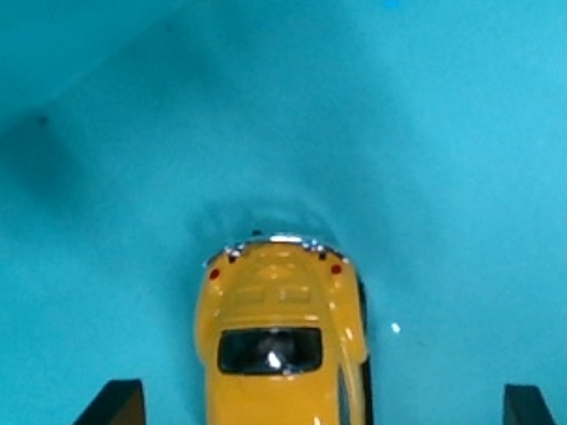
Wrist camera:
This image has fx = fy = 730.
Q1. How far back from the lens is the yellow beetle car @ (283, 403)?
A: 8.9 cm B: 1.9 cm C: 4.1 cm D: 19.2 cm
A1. D: 19.2 cm

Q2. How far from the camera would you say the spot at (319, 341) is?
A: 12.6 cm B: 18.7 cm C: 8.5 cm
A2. B: 18.7 cm

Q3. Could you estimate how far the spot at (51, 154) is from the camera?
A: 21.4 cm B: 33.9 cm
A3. A: 21.4 cm

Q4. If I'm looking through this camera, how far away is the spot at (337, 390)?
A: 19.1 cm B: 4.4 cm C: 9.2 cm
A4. A: 19.1 cm

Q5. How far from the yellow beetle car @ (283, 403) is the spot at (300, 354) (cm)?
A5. 1.4 cm

